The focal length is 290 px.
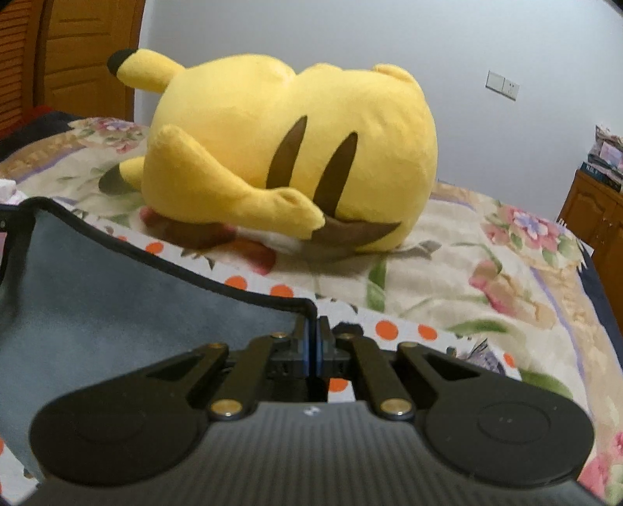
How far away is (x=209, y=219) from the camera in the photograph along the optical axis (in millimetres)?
284

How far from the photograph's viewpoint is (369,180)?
27.4cm

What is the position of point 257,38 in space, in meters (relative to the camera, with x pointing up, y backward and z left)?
(1.052, -1.095, 0.269)

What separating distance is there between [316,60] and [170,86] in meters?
1.080

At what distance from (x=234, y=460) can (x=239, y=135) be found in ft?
0.994

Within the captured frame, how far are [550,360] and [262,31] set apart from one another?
155.8 cm

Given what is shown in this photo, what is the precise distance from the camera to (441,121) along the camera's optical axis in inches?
44.67

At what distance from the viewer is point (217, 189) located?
24.9 centimetres

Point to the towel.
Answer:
[117,296]

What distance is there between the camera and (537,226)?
0.534 meters

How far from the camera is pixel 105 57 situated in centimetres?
96.0

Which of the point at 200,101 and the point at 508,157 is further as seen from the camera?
the point at 508,157

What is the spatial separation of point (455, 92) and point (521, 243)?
0.931m

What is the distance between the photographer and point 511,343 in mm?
257

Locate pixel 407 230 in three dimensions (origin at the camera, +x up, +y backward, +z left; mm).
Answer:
(29, -332, -113)

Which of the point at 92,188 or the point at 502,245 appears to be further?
the point at 502,245

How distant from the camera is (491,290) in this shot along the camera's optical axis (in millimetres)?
341

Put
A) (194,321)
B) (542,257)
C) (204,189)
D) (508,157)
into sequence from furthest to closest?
(508,157) → (542,257) → (204,189) → (194,321)
